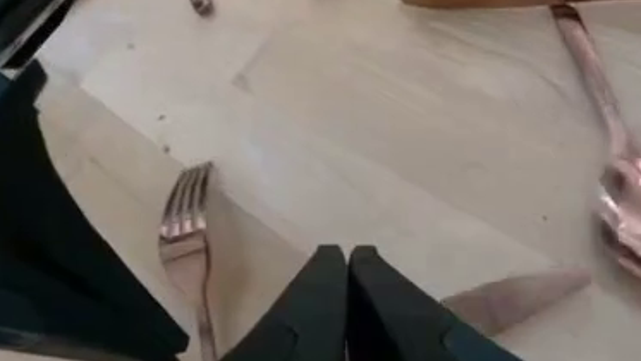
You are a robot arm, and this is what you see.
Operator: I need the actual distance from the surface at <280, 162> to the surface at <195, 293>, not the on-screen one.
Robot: 67 mm.
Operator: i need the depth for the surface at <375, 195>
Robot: 226 mm.
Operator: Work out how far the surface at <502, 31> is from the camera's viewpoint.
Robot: 238 mm.
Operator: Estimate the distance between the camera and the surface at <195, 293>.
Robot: 232 mm.
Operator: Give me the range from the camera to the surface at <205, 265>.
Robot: 236 mm.
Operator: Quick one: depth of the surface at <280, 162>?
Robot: 249 mm.
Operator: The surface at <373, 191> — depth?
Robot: 227 mm.
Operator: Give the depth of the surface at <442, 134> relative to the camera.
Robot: 227 mm.
